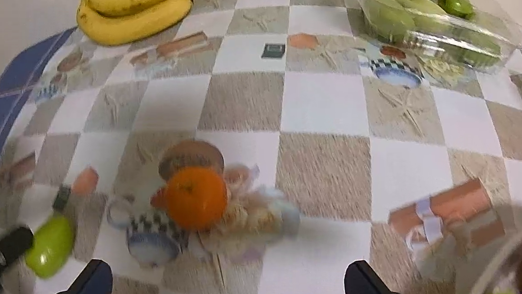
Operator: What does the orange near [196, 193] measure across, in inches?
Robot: 1.5 inches
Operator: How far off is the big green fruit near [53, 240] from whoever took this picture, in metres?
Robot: 0.181 metres
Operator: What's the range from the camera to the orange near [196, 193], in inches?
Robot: 6.3 inches
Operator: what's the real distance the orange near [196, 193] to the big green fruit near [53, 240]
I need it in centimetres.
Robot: 12.5 centimetres
